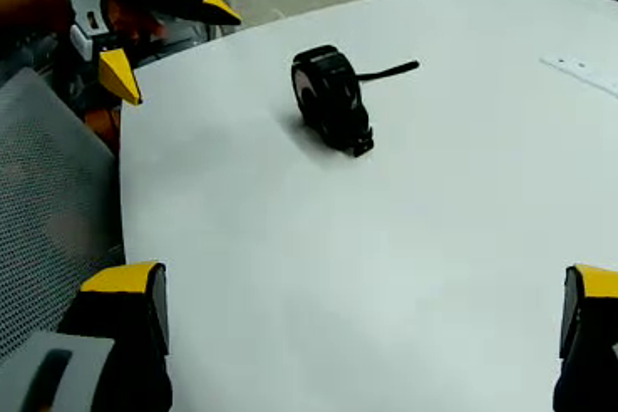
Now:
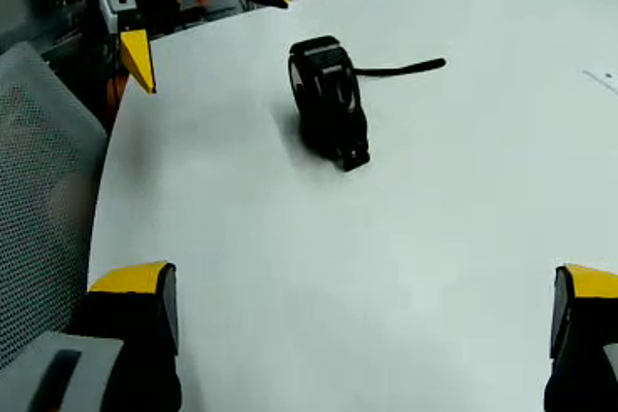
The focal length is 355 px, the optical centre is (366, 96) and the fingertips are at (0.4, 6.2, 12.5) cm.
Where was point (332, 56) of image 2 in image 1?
[336, 60]
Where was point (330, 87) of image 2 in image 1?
[338, 86]
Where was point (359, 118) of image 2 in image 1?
[361, 112]
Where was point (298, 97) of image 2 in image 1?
[302, 102]
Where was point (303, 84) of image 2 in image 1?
[312, 87]
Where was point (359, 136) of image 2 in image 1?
[363, 127]
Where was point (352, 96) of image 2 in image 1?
[355, 94]
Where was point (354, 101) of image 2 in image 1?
[356, 98]
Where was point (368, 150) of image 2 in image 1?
[372, 138]
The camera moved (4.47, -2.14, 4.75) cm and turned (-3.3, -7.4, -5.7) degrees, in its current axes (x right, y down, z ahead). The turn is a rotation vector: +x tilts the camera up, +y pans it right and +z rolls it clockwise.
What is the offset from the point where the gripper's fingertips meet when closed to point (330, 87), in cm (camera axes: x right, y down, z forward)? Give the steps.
Match in image 1: (338, 86)
Lens distortion: small
Without the rotation = (338, 86) rotated by (3.3, 7.4, 5.7) degrees = (386, 65)
Shift in x = 386 - 330 = 56 px
Pixels from centre = 386 - 366 = 20 px
Depth = (focal length · move right - pixels from centre · move ahead) / shift = (355 · 4.47 - 20 · 4.75) / 56 = (1586.85 - 95) / 56 = 1491.85 / 56 = 26.6 cm
Right of the camera = (x - centre x) · depth / focal length = (330 - 366) · 26.6 / 355 = -2.7 cm
Down from the camera = (y - centre y) · depth / focal length = (87 - 96) · 26.6 / 355 = -0.7 cm
Offset = (right, down, depth) - fingertips = (-2.7, -0.7, 26.6) - (0.4, 6.2, 12.5) = (-3.1, -6.9, 14.1) cm
Between the fingers? no
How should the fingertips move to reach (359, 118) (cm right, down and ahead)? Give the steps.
Match in image 1: (361, 112)
Lens distortion: small
Without the rotation = (361, 112) rotated by (3.3, 7.4, 5.7) degrees = (406, 93)
Shift in x = 406 - 359 = 47 px
Pixels from centre = 406 - 366 = 40 px
Depth = (focal length · move right - pixels from centre · move ahead) / shift = (355 · 4.47 - 40 · 4.75) / 47 = (1586.85 - 190) / 47 = 1396.85 / 47 = 29.7 cm
Right of the camera = (x - centre x) · depth / focal length = (359 - 366) · 29.7 / 355 = -0.6 cm
Down from the camera = (y - centre y) · depth / focal length = (118 - 96) · 29.7 / 355 = 1.8 cm
Offset = (right, down, depth) - fingertips = (-0.6, 1.8, 29.7) - (0.4, 6.2, 12.5) = (-1.0, -4.4, 17.2) cm
Between the fingers? no
